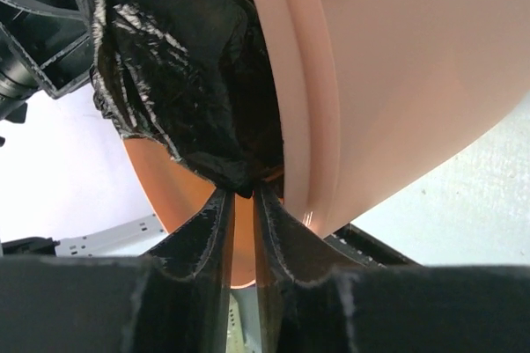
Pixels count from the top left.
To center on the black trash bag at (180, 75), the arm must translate left.
